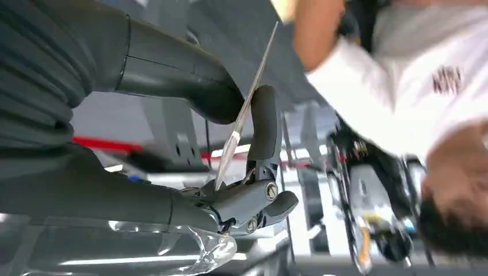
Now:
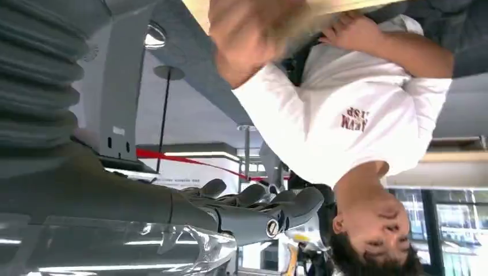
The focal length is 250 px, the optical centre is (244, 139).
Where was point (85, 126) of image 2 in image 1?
[153, 138]
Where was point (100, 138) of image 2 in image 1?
[170, 149]
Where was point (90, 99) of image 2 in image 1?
[152, 112]
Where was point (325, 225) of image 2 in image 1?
[396, 200]
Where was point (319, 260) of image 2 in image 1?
[395, 237]
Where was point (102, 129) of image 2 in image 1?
[168, 139]
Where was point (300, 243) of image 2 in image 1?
[371, 222]
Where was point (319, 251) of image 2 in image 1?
[393, 228]
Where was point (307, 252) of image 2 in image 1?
[380, 230]
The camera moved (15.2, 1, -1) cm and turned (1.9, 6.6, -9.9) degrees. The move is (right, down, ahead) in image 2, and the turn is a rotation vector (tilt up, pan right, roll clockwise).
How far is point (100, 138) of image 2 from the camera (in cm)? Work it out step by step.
Match in image 1: (170, 149)
Lens distortion: small
With the camera's turn undone = (170, 149) rotated by (-1.9, -6.6, 9.9) degrees = (136, 142)
Disparity in x = 136 − 100 = 36 px
Pixels from centre = 136 − 244 = -108 px
Depth = (focal length × move right − pixels from centre × move ahead) ÷ disparity = (250 × 15.2 − (-108) × (-1)) ÷ 36 = (3800 − 108) ÷ 36 = 3692 ÷ 36 = 102.6 cm
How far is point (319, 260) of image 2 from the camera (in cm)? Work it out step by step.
Match in image 1: (395, 237)
Lens distortion: small
With the camera's turn undone = (395, 237) rotated by (-1.9, -6.6, 9.9) degrees = (342, 262)
Disparity in x = 342 − 319 = 23 px
Pixels from centre = 342 − 244 = 98 px
Depth = (focal length × move right − pixels from centre × move ahead) ÷ disparity = (250 × 15.2 − 98 × (-1)) ÷ 23 = (3800 − (-98)) ÷ 23 = 3898 ÷ 23 = 169.5 cm
